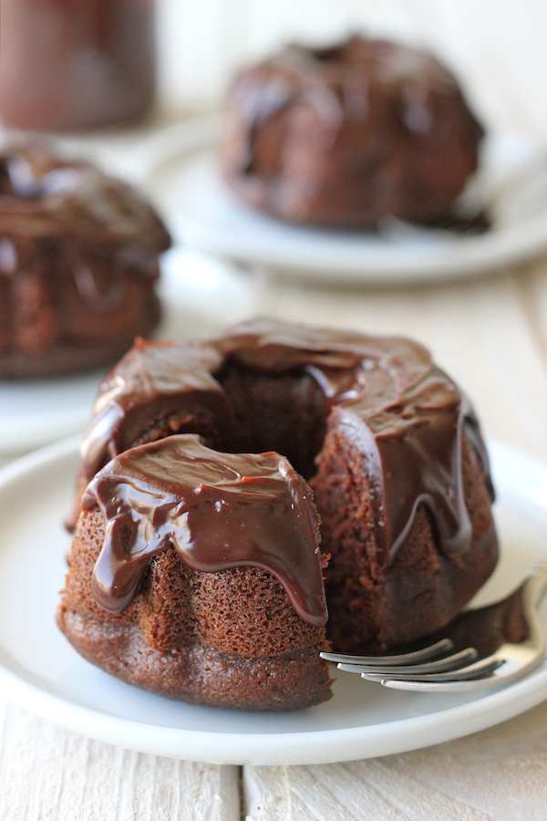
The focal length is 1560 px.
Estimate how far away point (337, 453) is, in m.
0.353
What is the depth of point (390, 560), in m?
0.341
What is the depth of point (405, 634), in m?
0.346
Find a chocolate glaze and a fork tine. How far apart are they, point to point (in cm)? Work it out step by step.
Chocolate glaze: pixel (355, 404), depth: about 35.6 cm
Fork tine: pixel (441, 677), depth: about 32.5 cm
Gap across the image: about 5.9 cm
Depth gap = 35.6 - 32.5 = 3.1 cm
Straight-line distance = sqrt(gap across the image^2 + depth gap^2) = sqrt(5.9^2 + 3.1^2) = 6.7 cm
